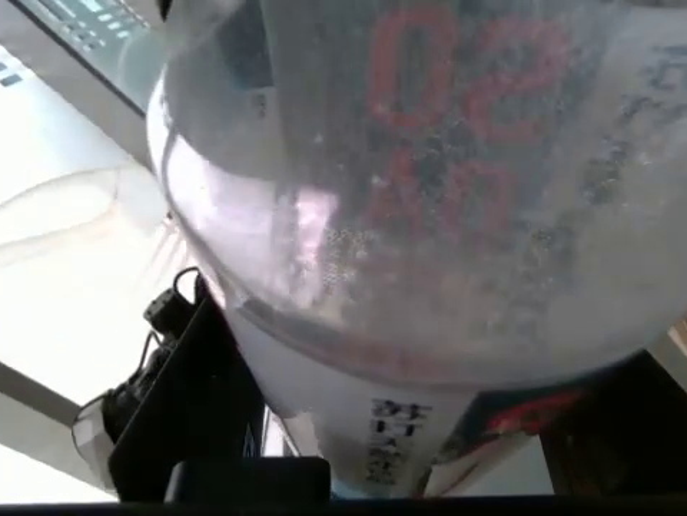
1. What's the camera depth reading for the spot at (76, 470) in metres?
Around 1.30 metres.
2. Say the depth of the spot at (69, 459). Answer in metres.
Around 1.28 metres.
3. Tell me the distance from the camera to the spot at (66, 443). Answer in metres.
Around 1.25 metres.
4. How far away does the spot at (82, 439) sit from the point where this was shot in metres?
Around 0.71 metres.
